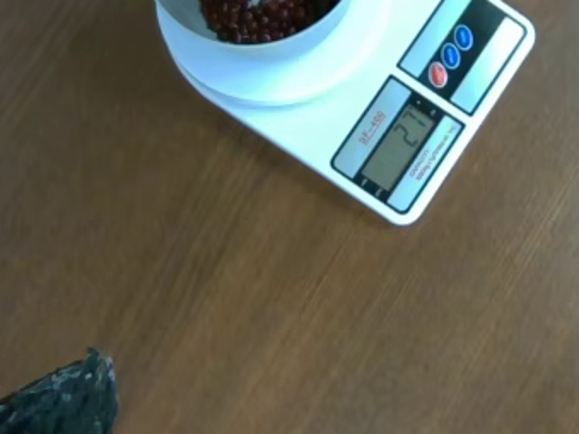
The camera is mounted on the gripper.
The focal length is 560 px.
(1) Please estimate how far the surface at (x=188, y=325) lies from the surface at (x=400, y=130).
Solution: Approximately 17.7 cm.
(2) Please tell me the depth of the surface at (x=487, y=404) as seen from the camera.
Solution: It's roughly 31.5 cm from the lens.
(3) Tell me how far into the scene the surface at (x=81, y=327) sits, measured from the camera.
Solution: Roughly 37.5 cm from the viewpoint.
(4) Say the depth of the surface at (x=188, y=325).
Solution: Roughly 36.0 cm from the viewpoint.
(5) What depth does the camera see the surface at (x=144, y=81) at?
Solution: I'd estimate 38.9 cm.
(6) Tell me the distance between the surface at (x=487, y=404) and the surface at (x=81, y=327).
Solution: Just about 25.5 cm.
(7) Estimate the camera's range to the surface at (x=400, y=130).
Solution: Around 32.8 cm.
